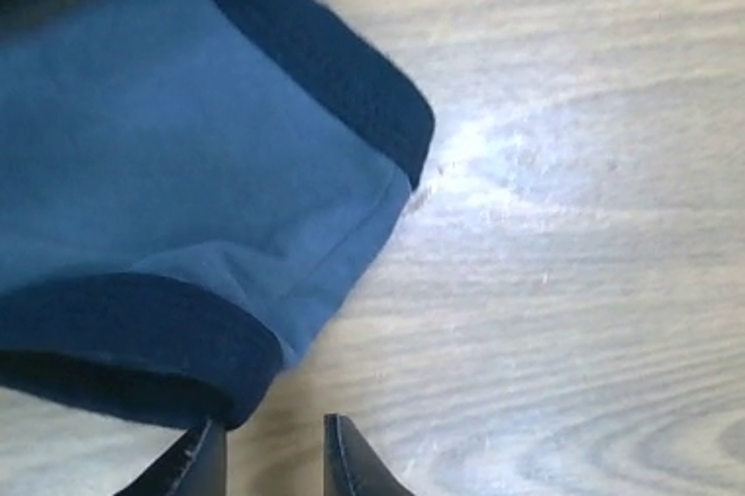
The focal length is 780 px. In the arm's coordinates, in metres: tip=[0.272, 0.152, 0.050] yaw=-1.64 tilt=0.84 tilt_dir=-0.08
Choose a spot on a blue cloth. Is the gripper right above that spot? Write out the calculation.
Blue cloth: at (114, 210)
Where the gripper would land: (276, 420)
Gap right in the image ~ -0.034 m
Gap up in the image ~ 0.048 m
Image right, in the arm's axes = (cos(yaw), sin(yaw)) = (cos(-1.64), sin(-1.64)) = (-0.069, -0.998)
Image up, in the arm's axes = (-sin(yaw), cos(yaw)) = (0.998, -0.069)
Move = gap right * image right + gap up * image up = -0.034 * (-0.069, -0.998) + 0.048 * (0.998, -0.069) = (0.050, 0.031) m
Goal = tip + move = (0.272, 0.152) + (0.050, 0.031) = (0.322, 0.183) m
Length of the move = sqrt(0.050**2 + 0.031**2) = 0.059 m
Lined up (within 0.02 m)? 0.059 >= 0.02, so no
